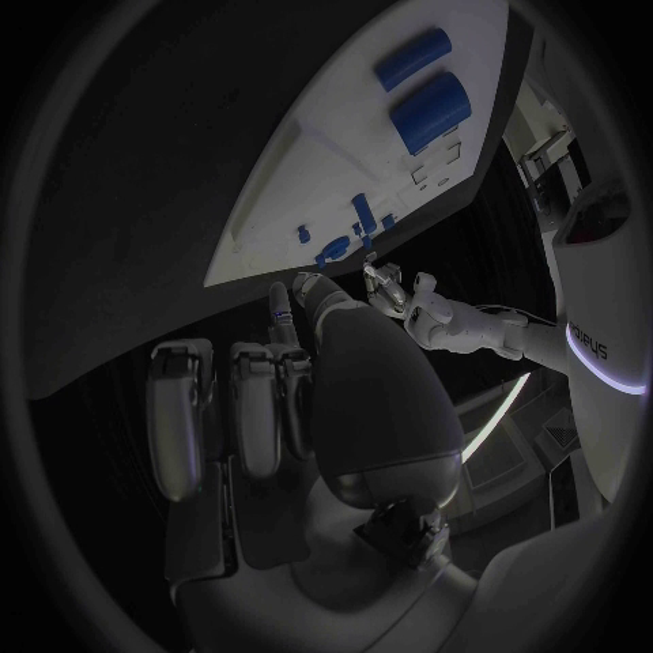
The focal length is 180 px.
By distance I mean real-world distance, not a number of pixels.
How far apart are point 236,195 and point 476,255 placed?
1551 millimetres

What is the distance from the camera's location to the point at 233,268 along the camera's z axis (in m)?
0.236

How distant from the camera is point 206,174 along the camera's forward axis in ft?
0.326

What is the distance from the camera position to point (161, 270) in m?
0.151

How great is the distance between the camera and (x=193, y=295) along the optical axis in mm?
247

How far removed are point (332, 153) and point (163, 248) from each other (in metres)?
0.167

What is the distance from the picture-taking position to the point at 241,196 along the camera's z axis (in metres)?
0.133

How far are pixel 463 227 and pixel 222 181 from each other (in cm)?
153.3

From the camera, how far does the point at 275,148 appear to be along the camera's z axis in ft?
0.338

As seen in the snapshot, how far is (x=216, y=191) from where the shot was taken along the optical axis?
0.388ft

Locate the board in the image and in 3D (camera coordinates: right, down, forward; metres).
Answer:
[340, 178], at (0.017, -0.110, 0.150)

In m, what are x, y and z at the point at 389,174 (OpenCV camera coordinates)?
(0.086, -0.154, 0.193)

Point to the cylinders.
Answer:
(430, 110)

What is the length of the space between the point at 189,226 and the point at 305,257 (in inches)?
9.33

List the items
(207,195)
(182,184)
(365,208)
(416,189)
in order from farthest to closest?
(416,189) > (365,208) > (207,195) > (182,184)

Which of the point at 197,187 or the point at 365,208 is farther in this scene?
the point at 365,208

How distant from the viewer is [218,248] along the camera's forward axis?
17.8 centimetres

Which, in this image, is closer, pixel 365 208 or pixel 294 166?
pixel 294 166

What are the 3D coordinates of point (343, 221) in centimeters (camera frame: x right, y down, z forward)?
(2.9, -11.6, 23.7)
